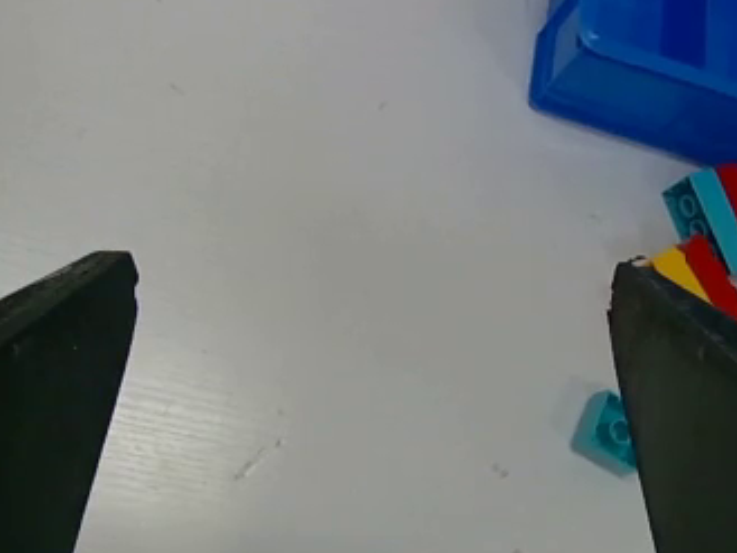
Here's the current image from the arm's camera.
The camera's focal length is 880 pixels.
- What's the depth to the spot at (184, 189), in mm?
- roughly 464 mm
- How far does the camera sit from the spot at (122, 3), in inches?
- roughly 19.1 in
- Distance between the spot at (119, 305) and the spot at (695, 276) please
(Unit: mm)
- roughly 407 mm
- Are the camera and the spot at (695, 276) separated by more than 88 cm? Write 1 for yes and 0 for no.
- 0
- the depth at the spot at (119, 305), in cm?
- roughly 14.8 cm
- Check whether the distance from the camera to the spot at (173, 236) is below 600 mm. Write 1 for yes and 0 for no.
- 1
